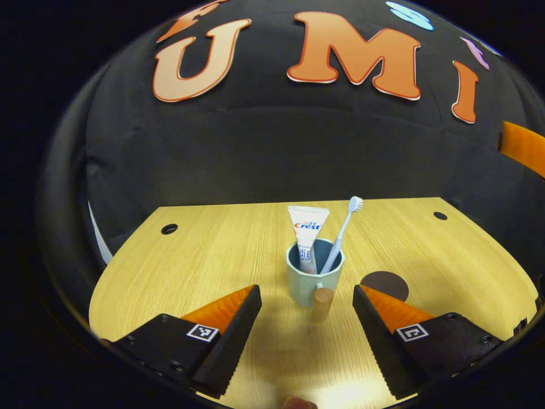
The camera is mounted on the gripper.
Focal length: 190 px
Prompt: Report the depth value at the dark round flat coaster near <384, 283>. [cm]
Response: about 26.5 centimeters

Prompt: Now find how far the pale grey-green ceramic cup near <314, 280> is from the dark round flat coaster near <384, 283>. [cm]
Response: about 17.9 centimeters

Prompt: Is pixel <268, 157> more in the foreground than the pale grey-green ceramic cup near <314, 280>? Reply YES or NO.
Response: NO

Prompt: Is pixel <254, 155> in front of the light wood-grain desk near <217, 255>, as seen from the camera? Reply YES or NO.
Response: NO

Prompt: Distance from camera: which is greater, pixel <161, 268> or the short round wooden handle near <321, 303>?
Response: pixel <161, 268>

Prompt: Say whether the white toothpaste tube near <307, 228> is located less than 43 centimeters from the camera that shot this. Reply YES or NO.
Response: YES

